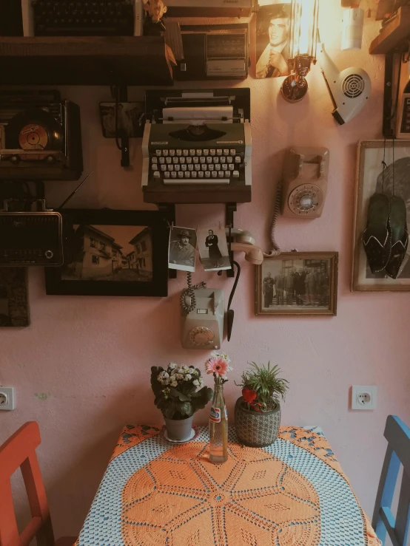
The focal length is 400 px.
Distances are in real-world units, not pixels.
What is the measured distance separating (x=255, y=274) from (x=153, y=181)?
1.67 ft

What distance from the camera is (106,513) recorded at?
3.61 feet

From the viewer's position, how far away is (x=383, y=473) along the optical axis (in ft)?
4.10

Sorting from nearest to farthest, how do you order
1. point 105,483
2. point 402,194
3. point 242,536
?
point 242,536 < point 105,483 < point 402,194

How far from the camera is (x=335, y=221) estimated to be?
57.6 inches

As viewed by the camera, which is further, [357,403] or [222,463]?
[357,403]

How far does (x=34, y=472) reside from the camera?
1233 millimetres

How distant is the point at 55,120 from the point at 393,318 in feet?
4.51

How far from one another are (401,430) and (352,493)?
23 centimetres

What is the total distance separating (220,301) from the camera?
144cm

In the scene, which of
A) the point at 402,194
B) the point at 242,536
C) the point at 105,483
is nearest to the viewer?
the point at 242,536

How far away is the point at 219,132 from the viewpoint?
4.08 feet

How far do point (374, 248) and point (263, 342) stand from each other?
522mm

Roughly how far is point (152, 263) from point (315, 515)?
93cm

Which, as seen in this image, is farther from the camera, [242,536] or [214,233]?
[214,233]

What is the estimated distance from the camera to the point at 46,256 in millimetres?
1321

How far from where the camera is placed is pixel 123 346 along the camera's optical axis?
5.10ft

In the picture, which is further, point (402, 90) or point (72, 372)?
point (72, 372)

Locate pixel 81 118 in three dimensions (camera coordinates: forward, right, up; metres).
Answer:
(1.44, -0.44, 0.55)

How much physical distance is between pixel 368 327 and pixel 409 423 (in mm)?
435

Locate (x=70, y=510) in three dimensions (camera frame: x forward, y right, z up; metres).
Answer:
(1.66, -0.55, -0.98)

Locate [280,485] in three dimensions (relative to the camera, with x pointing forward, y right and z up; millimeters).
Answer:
(1190, 222, -629)

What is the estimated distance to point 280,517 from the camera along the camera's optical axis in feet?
3.53
